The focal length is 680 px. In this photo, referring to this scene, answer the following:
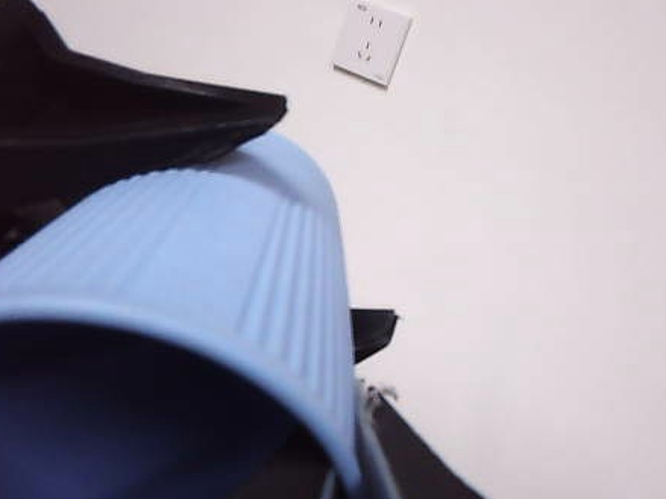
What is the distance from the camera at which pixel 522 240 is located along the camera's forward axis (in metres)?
0.76

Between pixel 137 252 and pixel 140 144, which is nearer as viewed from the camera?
pixel 137 252

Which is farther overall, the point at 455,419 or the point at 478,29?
the point at 455,419

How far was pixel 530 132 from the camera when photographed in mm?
744

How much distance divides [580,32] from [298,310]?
2.286 ft

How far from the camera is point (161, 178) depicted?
148 mm

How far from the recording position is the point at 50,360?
154 mm

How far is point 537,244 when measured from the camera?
0.75 meters

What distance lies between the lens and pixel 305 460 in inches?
3.91

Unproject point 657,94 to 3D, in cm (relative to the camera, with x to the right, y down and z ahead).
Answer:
(32.8, -15.6, 68.9)

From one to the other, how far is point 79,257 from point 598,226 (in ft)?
2.29

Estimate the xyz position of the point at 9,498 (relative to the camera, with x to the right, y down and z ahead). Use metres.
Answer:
(-0.064, 0.049, 0.136)

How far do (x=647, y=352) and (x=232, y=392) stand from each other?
645 millimetres

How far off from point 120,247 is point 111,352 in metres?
0.07

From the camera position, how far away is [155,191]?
138mm

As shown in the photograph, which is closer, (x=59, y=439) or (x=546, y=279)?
(x=59, y=439)

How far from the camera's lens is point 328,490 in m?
0.09
